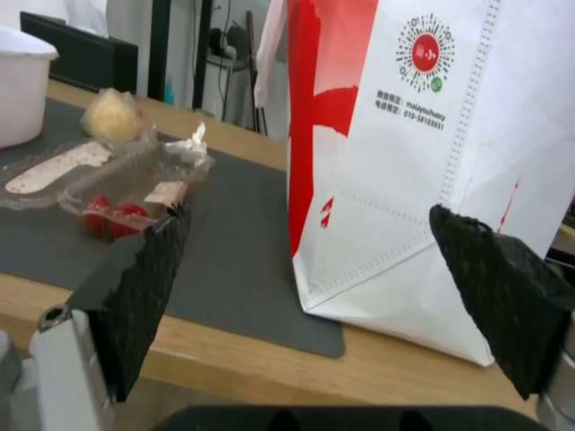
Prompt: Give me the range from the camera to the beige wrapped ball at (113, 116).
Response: Estimated at 45.4 cm.

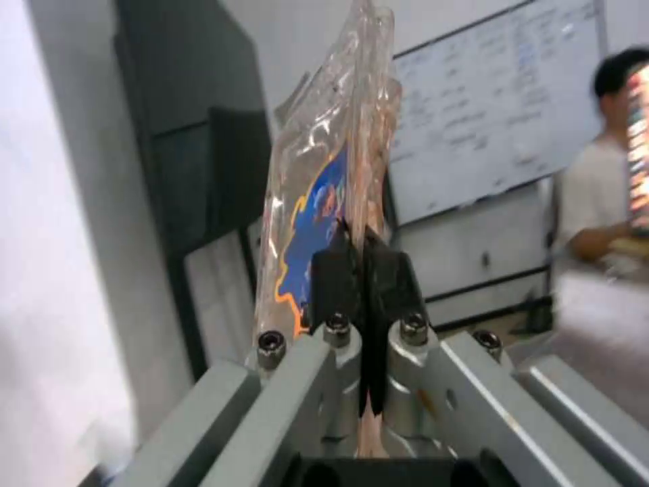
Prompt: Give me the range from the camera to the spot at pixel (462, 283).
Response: Estimated at 291.9 cm.

